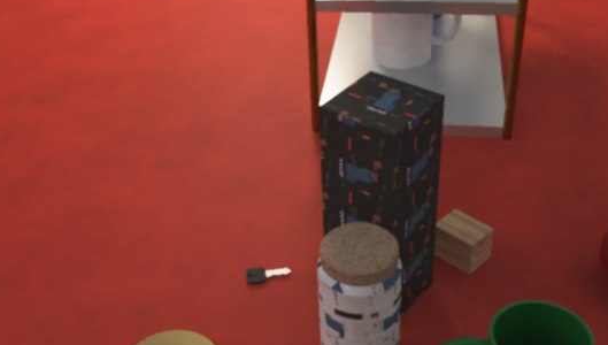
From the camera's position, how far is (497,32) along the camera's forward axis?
1099 millimetres

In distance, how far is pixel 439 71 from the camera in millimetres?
1018

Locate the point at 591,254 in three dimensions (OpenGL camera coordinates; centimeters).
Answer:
(26.8, -7.7, -75.4)

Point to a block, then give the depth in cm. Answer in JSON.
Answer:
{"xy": [463, 240], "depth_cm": 72.6}

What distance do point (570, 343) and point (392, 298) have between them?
0.14 meters

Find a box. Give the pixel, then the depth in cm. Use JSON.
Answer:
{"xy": [385, 168], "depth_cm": 59.6}

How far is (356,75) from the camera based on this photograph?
102.0 centimetres

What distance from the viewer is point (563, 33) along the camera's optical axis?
1119mm

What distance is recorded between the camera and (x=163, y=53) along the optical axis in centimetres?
112.4

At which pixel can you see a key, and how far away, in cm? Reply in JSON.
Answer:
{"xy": [263, 275], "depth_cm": 74.7}

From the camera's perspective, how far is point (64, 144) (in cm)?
94.7

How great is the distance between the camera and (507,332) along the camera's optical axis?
1.988 ft

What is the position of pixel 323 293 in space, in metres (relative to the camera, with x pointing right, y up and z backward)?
(0.014, -0.088, -0.589)

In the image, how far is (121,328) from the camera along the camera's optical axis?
0.70 m
